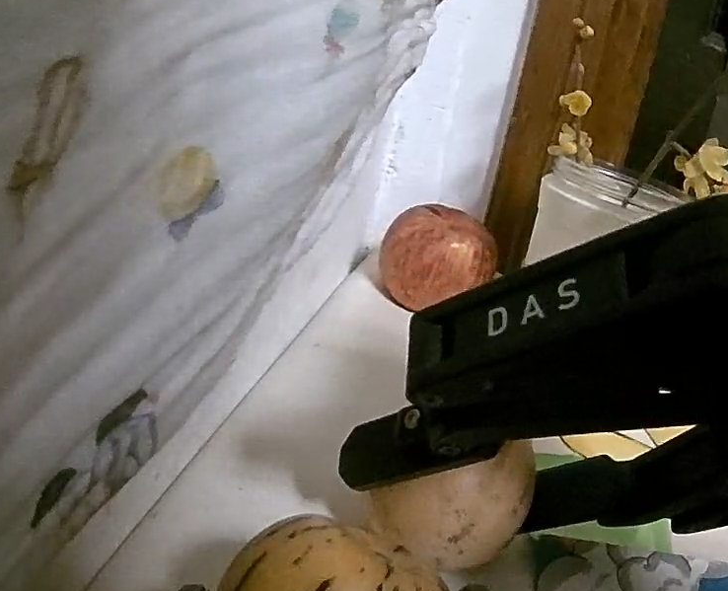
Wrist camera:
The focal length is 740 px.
Q: am i right that the white ledge at (286, 393) is further from camera than the point at (10, 228)
Reply YES or NO.
A: YES.
Q: How much distance separates the camera from the point at (97, 238) in cm? Write numbers in words.
A: Eleven centimetres.
Q: Say the depth of the point at (411, 530). Answer in cm. Write numbers in words.
A: Nineteen centimetres.
Q: How far do you reckon the white ledge at (286, 393) is from the point at (713, 110) in cm? Write numbers in words.
A: Fifty-one centimetres.
